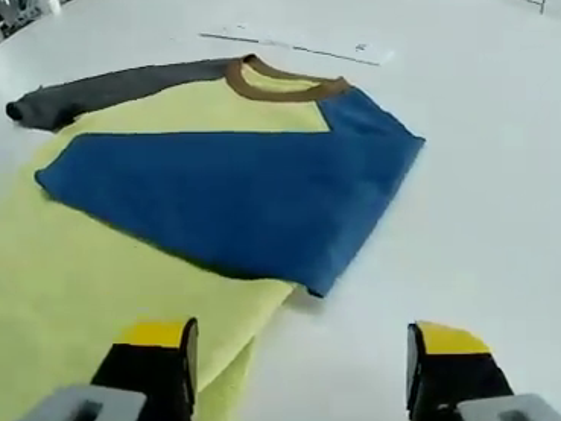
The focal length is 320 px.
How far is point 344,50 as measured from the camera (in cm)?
35.4

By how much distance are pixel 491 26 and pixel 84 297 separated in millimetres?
680

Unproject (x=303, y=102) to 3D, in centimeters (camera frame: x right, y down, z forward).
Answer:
(2.1, -9.9, 28.3)

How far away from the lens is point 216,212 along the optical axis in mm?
211

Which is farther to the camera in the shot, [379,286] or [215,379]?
[379,286]

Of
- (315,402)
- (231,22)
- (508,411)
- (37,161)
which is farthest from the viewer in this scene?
(231,22)

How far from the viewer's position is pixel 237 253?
0.19 metres

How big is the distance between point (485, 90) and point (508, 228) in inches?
7.54

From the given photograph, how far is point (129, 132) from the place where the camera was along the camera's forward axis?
0.934 ft

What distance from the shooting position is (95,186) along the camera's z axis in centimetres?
24.0

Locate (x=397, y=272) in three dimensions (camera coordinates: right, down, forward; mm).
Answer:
(68, 38, 176)

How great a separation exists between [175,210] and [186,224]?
16 millimetres

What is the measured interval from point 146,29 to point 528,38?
72.8 centimetres

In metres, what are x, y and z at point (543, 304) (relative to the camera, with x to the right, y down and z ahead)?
(0.161, 0.065, 0.144)

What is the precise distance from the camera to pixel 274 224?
0.20m

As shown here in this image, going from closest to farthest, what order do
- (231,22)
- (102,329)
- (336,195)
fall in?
(102,329), (336,195), (231,22)

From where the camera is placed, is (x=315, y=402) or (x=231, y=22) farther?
(x=231, y=22)

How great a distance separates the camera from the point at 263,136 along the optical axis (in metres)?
0.26

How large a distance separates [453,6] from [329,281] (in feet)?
2.06

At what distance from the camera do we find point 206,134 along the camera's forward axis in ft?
0.88

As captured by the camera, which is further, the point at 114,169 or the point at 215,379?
the point at 114,169

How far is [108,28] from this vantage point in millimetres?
579

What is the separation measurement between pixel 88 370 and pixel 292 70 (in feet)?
1.10
